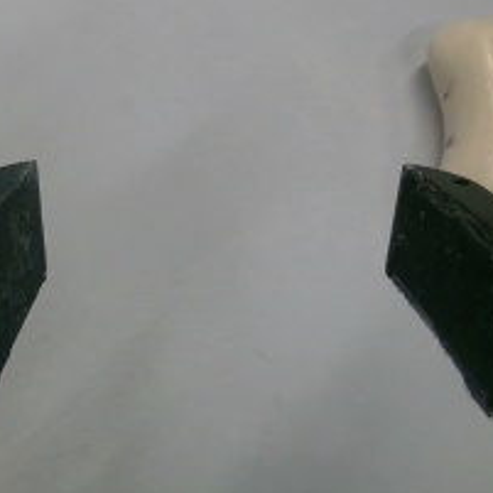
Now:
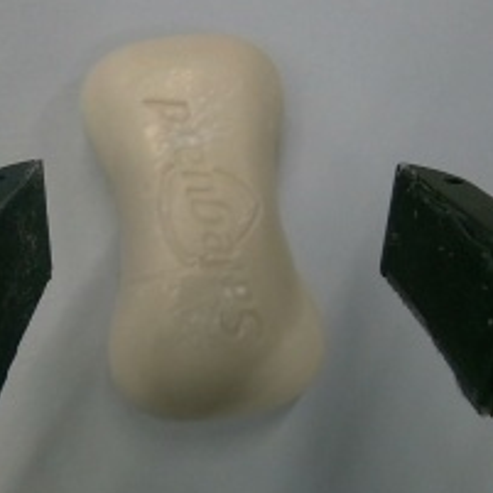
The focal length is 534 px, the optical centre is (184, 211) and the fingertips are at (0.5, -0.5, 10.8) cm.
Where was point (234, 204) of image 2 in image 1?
out of view
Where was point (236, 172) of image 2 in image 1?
out of view
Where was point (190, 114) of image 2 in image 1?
out of view
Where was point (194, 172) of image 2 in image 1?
out of view
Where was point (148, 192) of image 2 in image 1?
[491, 86]
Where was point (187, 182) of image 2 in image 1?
out of view
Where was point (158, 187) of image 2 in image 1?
out of view
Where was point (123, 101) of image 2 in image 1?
[477, 38]
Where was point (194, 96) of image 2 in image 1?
out of view
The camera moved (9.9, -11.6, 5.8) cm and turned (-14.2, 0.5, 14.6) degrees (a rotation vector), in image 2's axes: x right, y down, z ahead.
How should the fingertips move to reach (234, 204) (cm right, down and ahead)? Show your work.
Match in image 1: out of view, so can't triangulate
Depth by eye ≈ 11.8 cm
Right of the camera = (x − centre x) × depth / focal length = (234 − 184) × 11.8 / 534 = 1.1 cm
Down from the camera = (y − centre y) × depth / focal length = (204 − 211) × 11.8 / 534 = -0.2 cm
From the fingertips = (right, down, depth) − fingertips = (1.1, -0.2, 11.8) − (0.5, -0.5, 10.8) = (0.6, 0.3, 1.0) cm
Between the fingers? maybe
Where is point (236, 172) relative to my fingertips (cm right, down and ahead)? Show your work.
Match in image 1: out of view, so can't triangulate
Depth by eye ≈ 11.9 cm
Right of the camera = (x − centre x) × depth / focal length = (236 − 184) × 11.9 / 534 = 1.2 cm
Down from the camera = (y − centre y) × depth / focal length = (172 − 211) × 11.9 / 534 = -0.9 cm
From the fingertips = (right, down, depth) − fingertips = (1.2, -0.9, 11.9) − (0.5, -0.5, 10.8) = (0.7, -0.4, 1.1) cm
Between the fingers? maybe
